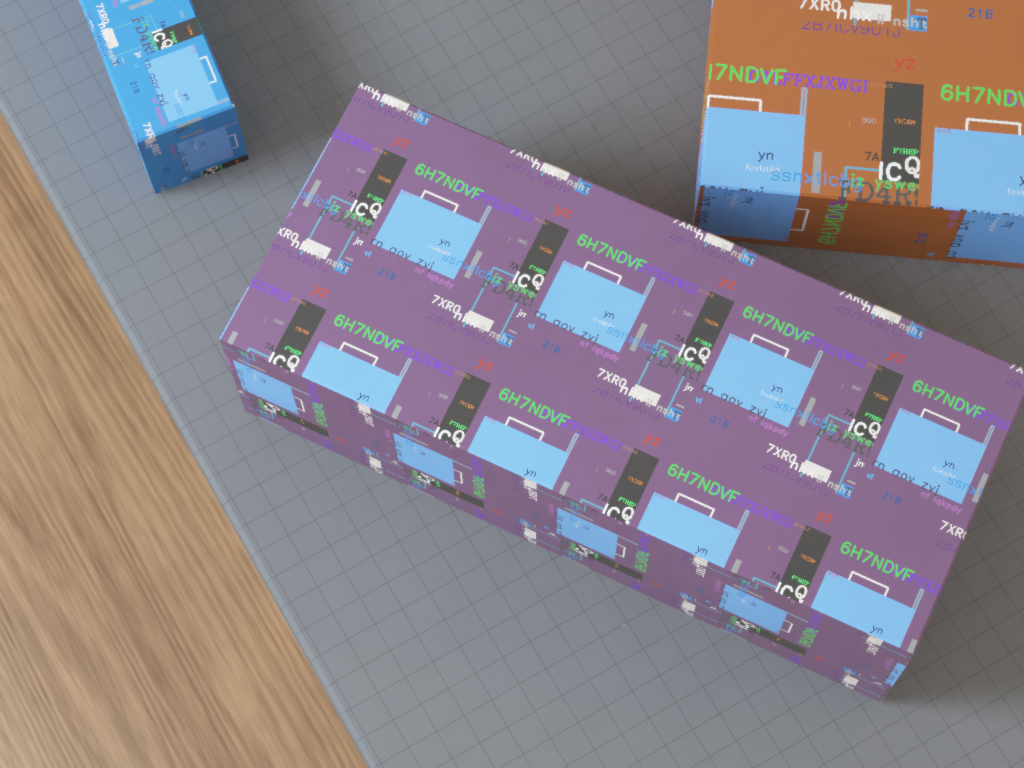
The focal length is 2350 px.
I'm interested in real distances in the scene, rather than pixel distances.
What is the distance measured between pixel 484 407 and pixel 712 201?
0.130m

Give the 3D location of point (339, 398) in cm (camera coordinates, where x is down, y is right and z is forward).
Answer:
(0.5, -5.8, 79.1)

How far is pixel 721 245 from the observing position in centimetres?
80.2

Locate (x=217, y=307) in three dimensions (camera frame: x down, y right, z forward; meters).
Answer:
(-0.029, -0.110, 0.879)

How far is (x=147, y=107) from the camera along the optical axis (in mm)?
854

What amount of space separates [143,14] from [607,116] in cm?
18.0

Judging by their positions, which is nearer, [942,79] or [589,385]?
[589,385]

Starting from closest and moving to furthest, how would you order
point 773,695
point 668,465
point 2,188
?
1. point 668,465
2. point 773,695
3. point 2,188

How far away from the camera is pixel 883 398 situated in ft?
2.570

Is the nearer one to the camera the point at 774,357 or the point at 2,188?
the point at 774,357

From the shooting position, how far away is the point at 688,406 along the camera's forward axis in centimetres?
78.3

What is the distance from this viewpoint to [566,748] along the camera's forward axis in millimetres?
823

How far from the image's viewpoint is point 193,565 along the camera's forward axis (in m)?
1.570

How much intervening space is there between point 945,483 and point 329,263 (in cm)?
22.0

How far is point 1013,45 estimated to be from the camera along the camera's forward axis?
0.858 m

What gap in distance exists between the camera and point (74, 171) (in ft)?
2.946

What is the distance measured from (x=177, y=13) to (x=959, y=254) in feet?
0.995
